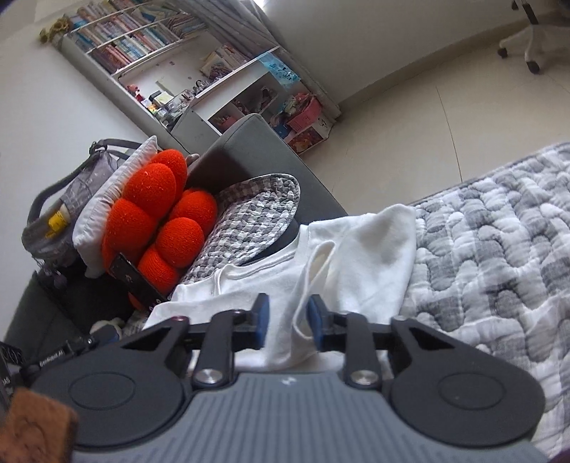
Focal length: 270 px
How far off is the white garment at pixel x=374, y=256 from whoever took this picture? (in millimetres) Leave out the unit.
168
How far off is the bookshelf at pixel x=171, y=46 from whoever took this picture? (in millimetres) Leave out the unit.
1326
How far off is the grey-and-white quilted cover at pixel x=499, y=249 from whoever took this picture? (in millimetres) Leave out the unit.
112
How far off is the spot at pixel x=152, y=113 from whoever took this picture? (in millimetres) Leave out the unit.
1163
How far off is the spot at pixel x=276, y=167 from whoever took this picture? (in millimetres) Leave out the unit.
669
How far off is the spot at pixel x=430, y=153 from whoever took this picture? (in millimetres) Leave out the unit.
872
